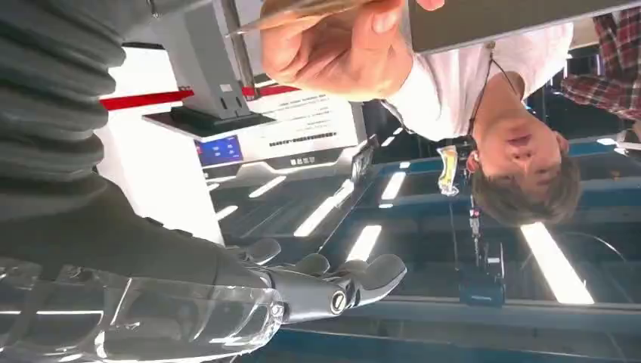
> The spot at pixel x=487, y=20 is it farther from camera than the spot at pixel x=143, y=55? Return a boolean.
False
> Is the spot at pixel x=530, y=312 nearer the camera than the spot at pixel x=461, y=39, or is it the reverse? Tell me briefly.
The spot at pixel x=461, y=39 is the nearer one.
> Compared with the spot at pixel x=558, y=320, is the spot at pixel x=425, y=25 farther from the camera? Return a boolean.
False
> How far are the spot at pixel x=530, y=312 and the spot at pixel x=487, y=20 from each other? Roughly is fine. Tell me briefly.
~237cm
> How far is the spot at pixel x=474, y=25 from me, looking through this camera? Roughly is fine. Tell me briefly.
Estimated at 20cm.
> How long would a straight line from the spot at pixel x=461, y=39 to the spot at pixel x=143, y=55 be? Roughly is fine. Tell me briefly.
It comes to 408cm.
